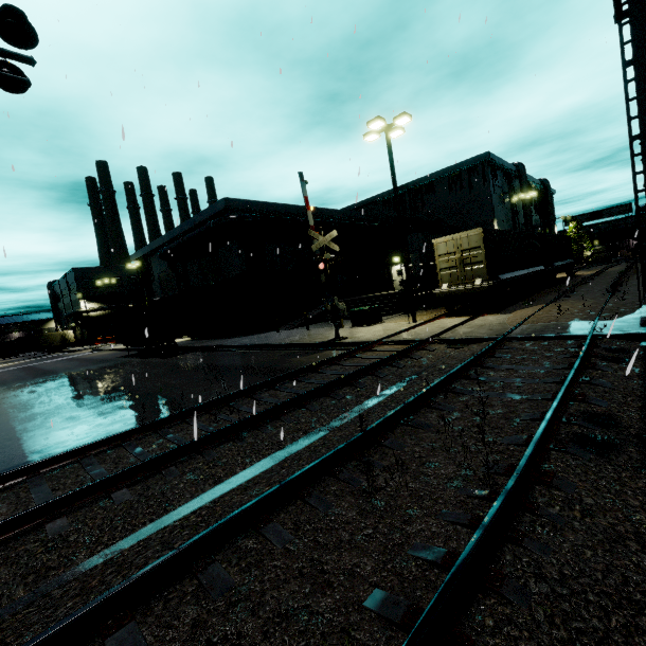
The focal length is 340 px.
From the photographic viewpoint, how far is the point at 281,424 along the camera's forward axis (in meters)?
6.54

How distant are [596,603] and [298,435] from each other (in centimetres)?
441

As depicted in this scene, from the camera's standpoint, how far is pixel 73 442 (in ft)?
25.8

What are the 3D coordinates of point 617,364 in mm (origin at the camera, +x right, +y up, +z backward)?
(5932, -844, -6859)

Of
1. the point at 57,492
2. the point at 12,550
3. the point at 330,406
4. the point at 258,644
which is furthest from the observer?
the point at 330,406

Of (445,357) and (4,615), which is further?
(445,357)

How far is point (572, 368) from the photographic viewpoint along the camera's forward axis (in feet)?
20.7

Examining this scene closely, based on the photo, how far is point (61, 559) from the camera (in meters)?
3.70

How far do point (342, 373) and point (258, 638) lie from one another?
7.47 m

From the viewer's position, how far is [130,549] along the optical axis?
12.2ft

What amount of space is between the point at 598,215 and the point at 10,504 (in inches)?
3640

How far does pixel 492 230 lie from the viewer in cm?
1754

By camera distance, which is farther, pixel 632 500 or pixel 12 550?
pixel 12 550

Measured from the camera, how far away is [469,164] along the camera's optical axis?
1622 inches

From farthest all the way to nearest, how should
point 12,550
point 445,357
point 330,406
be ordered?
point 445,357
point 330,406
point 12,550

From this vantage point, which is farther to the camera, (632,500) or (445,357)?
(445,357)

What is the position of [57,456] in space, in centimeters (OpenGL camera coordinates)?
(-475, -240, -605)

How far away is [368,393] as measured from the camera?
7.81 m

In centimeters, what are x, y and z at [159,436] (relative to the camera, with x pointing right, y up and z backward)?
(-336, -234, -695)

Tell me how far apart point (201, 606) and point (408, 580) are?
1.66m

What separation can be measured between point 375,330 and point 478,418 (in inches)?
453

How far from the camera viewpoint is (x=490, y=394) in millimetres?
6344

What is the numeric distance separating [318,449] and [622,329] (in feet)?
29.1
